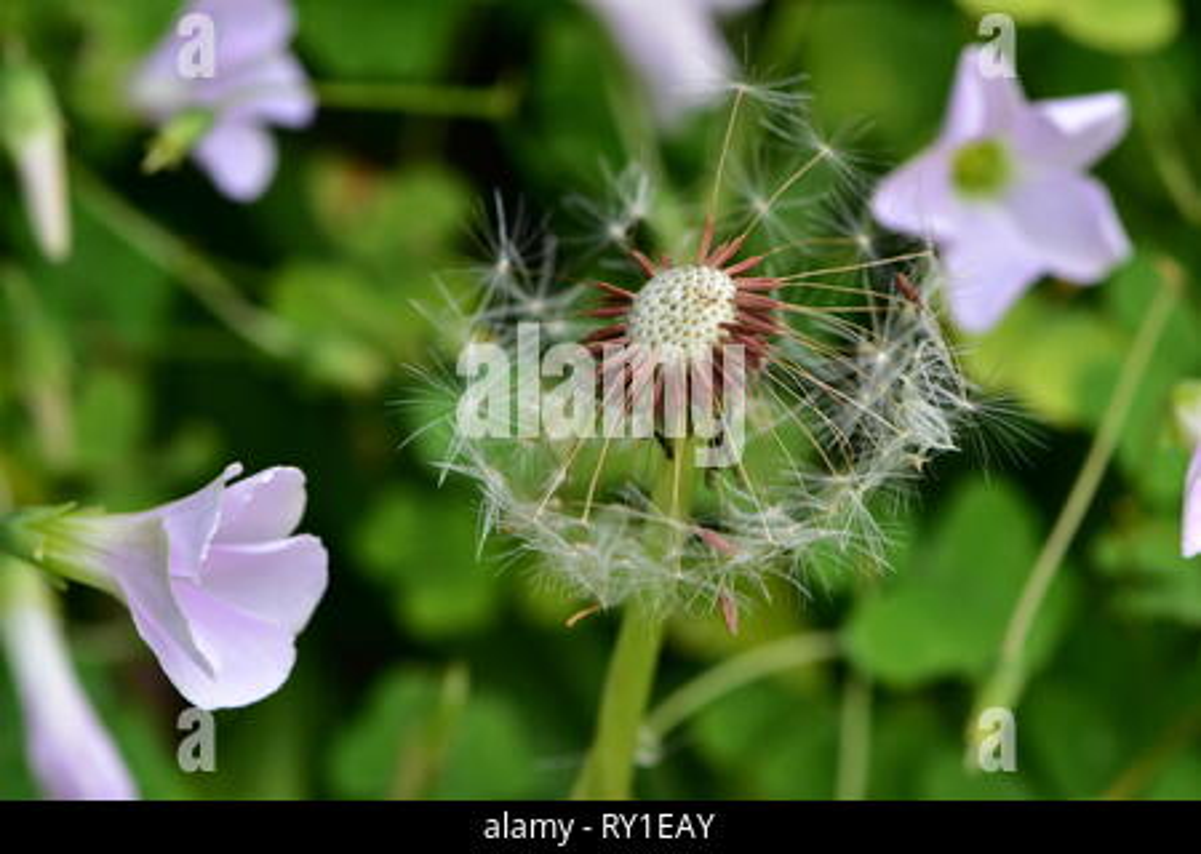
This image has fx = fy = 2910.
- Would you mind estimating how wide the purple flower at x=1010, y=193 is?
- approximately 19 mm
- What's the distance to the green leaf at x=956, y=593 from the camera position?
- approximately 247 mm
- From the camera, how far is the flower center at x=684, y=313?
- approximately 180 mm
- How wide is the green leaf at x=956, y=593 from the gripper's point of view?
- approximately 19 mm
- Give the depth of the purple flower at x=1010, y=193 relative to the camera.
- approximately 241 mm
